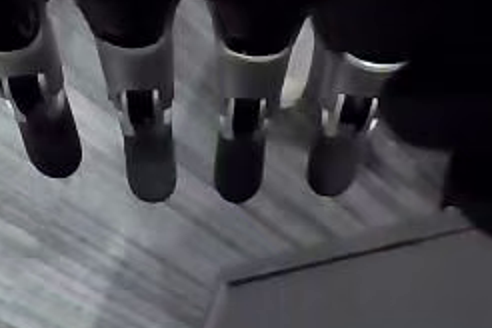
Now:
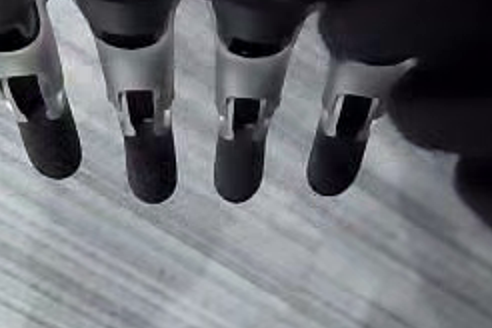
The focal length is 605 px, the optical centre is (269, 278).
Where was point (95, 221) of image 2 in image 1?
out of view
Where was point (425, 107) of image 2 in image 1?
on the gripper
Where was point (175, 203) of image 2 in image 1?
out of view
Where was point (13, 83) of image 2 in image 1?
on the gripper
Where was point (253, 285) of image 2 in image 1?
out of view
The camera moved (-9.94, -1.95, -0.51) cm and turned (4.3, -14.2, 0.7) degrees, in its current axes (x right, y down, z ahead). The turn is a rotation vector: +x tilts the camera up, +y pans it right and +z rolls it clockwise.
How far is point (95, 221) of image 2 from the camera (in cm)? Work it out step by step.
Match in image 1: out of view, so can't triangulate
Depth ≈ 61.9 cm
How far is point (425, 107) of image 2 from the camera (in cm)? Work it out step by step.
Match in image 1: it moves with the camera, so can't triangulate
Depth ≈ 6.5 cm
